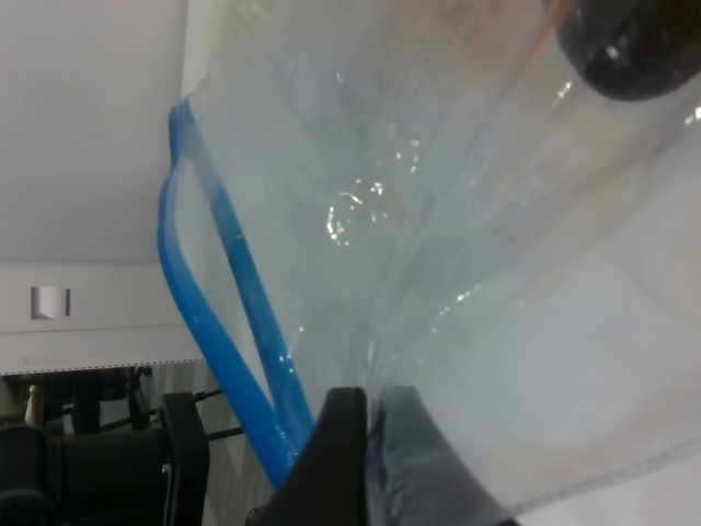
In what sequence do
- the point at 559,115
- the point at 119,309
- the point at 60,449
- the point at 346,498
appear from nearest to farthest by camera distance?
the point at 346,498
the point at 559,115
the point at 60,449
the point at 119,309

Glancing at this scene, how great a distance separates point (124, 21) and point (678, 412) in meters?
0.802

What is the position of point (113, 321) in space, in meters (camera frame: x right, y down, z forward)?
(-0.561, 0.130, 1.587)

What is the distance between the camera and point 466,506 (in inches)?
3.15

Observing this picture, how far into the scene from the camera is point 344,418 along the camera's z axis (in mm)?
102

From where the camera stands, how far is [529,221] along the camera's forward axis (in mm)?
275

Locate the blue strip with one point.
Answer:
(195, 302)

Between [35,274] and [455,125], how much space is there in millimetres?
1397

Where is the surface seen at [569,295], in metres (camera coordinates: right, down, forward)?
(0.085, 0.011, 0.256)

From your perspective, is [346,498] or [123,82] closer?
[346,498]

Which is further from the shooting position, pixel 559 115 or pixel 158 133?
pixel 158 133

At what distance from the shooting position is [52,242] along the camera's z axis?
96.9cm

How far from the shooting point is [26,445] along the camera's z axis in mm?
574

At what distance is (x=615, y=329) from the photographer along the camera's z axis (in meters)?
0.238

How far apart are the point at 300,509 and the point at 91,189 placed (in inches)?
36.69

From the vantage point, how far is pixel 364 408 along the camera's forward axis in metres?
0.105

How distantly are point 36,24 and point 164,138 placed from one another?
20.1cm

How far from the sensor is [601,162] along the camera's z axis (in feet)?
0.817
